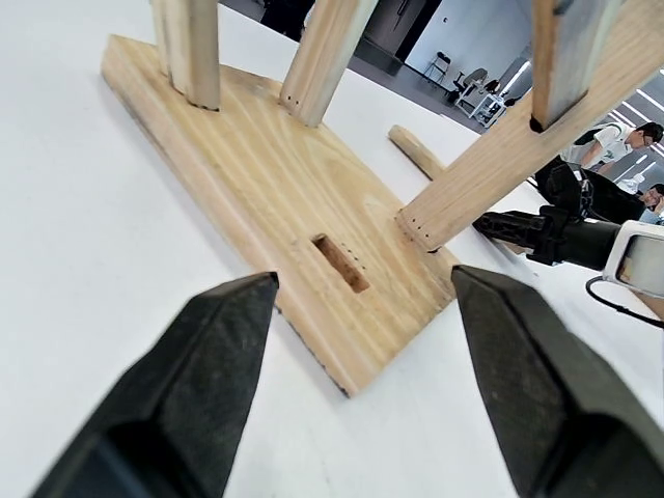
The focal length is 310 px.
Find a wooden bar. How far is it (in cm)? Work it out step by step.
Pixel: (337, 23)
Endpoints: (300, 43), (346, 65)
Size in the image = sqrt((346 - 300)^2 + (65 - 43)^2) = 51 px
Physical size: about 3.9 cm
Depth = focal length * physical size / size in the image = 310 * 3.9 / 51 = 23.7 cm
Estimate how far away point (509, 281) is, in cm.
7.6
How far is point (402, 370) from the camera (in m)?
0.176
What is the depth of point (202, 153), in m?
0.166
